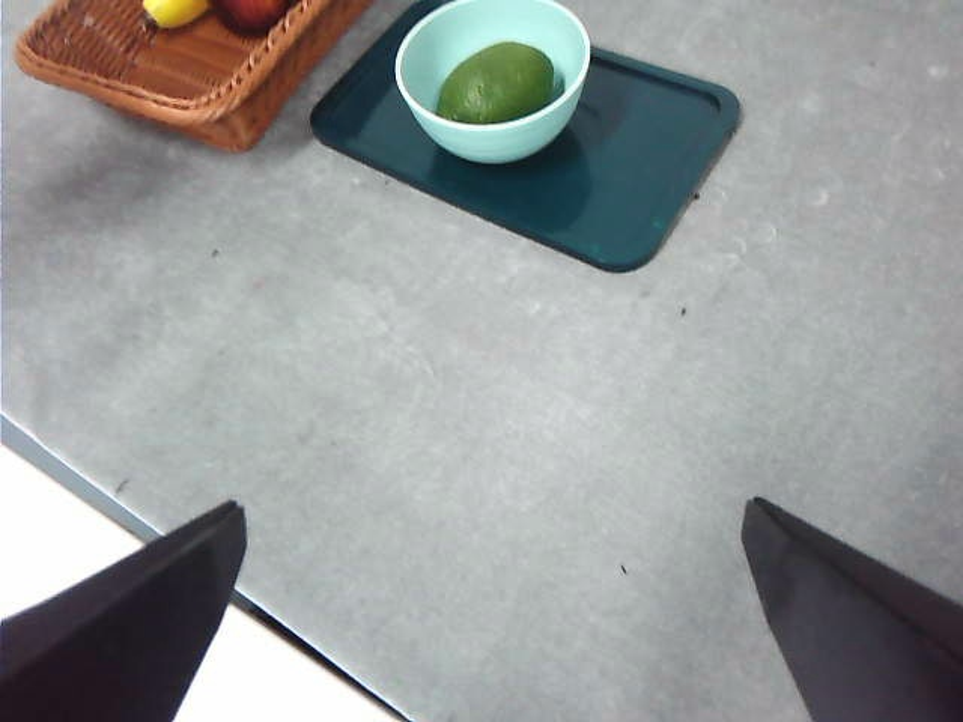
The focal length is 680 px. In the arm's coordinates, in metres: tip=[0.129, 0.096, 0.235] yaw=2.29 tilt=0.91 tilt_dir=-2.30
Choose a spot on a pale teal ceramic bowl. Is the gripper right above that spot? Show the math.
Pale teal ceramic bowl: at (459, 29)
Where the gripper would land: (568, 666)
Offset right in the picture ≈ -0.048 m
Offset up in the picture ≈ 0.380 m
Picture right, in the arm's axes = (cos(yaw), sin(yaw)) = (cos(2.29), sin(2.29)) = (-0.659, 0.752)
Picture up, in the arm's axes = (-sin(yaw), cos(yaw)) = (-0.752, -0.659)
Move = offset right × picture right + offset up × picture up = -0.048 × (-0.659, 0.752) + 0.380 × (-0.752, -0.659) = (-0.254, -0.287) m
Target = tip + move = (0.129, 0.096) + (-0.254, -0.287) = (-0.125, -0.191) m
Distance to move = √((-0.254)² + (-0.287)²) = 0.383 m
Lined up (within 0.02 m)? 0.383 ≥ 0.02, so no
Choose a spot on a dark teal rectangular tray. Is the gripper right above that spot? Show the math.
Dark teal rectangular tray: at (607, 191)
Where the gripper would land: (568, 666)
Offset right in the picture ≈ 0.040 m
Offset up in the picture ≈ 0.276 m
Picture right, in the arm's axes = (cos(yaw), sin(yaw)) = (cos(2.29), sin(2.29)) = (-0.659, 0.752)
Picture up, in the arm's axes = (-sin(yaw), cos(yaw)) = (-0.752, -0.659)
Move = offset right × picture right + offset up × picture up = 0.040 × (-0.659, 0.752) + 0.276 × (-0.752, -0.659) = (-0.234, -0.152) m
Target = tip + move = (0.129, 0.096) + (-0.234, -0.152) = (-0.105, -0.056) m
Distance to move = √((-0.234)² + (-0.152)²) = 0.279 m
Lined up (within 0.02 m)? 0.279 ≥ 0.02, so no
